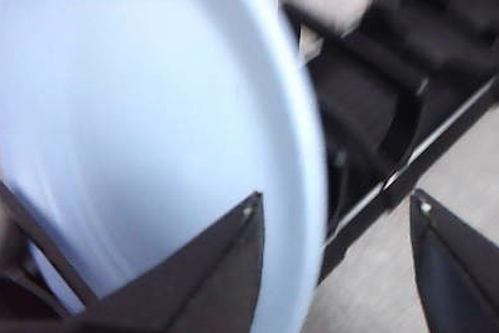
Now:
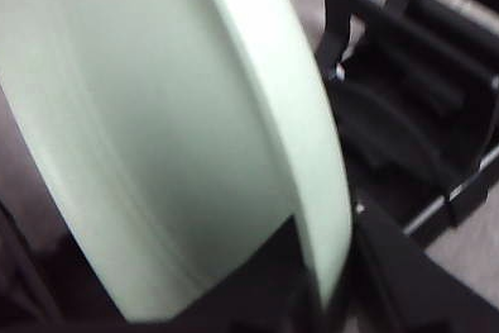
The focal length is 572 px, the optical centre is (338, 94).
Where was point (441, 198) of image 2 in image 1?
[488, 84]
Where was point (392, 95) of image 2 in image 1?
[440, 19]
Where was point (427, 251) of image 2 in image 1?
[480, 120]
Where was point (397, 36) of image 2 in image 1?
out of view
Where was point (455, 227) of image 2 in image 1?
[497, 105]
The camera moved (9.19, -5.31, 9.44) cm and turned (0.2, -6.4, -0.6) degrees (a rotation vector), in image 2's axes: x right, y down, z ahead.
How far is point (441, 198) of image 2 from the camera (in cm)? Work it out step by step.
Same point in image 1: (488, 84)
Lens distortion: small
With the camera's turn undone = (488, 84) rotated by (-0.2, 6.4, 0.6) degrees = (559, 88)
Parallax in x = 559 - 441 = 118 px
Pixels from centre = 559 - 338 = 221 px
Depth = (focal length * move right - pixels from centre * move ahead) / parallax = (572 * 9.19 - 221 * 9.44) / 118 = (5256.68 - 2086.24) / 118 = 3170.44 / 118 = 26.9 cm
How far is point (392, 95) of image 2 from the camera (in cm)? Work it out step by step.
Same point in image 1: (440, 19)
Lens distortion: small
With the camera's turn undone = (440, 19) rotated by (-0.2, 6.4, 0.6) degrees = (508, 20)
Parallax in x = 508 - 392 = 116 px
Pixels from centre = 508 - 338 = 170 px
Depth = (focal length * move right - pixels from centre * move ahead) / parallax = (572 * 9.19 - 170 * 9.44) / 116 = (5256.68 - 1604.8) / 116 = 3651.88 / 116 = 31.5 cm
